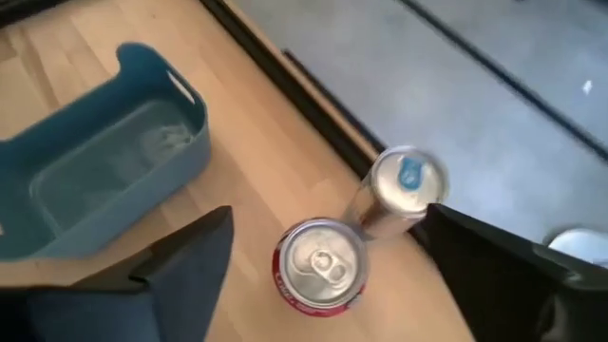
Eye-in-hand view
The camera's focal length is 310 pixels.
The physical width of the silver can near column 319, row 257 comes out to 5.9 cm.
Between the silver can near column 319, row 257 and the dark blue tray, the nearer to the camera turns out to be the silver can.
